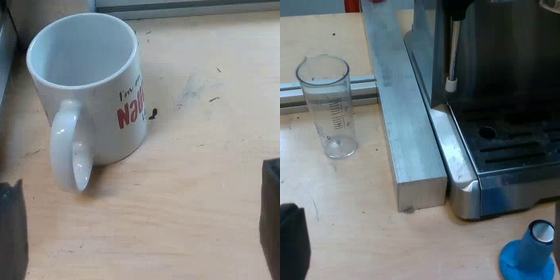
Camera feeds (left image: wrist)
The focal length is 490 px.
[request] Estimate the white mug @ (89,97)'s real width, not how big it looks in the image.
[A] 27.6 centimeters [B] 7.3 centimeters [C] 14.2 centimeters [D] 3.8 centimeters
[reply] B
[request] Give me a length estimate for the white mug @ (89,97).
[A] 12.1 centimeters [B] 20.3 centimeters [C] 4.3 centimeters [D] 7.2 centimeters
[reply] A
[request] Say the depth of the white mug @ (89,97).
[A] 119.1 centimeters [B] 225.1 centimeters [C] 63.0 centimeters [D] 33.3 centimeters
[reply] D
